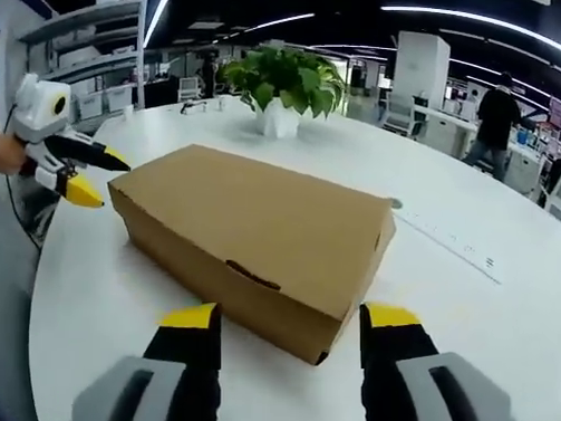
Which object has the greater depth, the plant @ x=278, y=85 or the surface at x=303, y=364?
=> plant @ x=278, y=85
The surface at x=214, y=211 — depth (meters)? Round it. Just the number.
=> 0.20
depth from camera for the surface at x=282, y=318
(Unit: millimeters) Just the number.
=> 146
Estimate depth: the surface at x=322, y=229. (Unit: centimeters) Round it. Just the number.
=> 18
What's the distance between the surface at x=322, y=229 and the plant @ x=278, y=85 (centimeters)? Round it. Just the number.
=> 54
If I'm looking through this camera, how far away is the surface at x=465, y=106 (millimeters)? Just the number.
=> 3494
